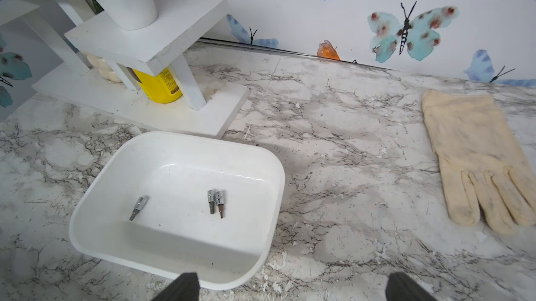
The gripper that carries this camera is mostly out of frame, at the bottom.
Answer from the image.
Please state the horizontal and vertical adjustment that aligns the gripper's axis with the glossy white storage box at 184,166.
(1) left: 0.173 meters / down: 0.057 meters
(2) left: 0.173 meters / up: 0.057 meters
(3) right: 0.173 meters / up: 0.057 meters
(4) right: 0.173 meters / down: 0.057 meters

1

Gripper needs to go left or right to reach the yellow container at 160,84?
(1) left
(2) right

1

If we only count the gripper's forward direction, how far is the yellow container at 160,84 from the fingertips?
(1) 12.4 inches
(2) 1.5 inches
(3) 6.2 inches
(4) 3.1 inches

1

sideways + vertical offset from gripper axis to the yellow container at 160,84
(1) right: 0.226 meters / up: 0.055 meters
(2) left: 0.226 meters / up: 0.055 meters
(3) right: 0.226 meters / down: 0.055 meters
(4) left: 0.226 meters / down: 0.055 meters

2

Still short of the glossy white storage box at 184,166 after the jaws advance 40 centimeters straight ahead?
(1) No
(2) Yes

1

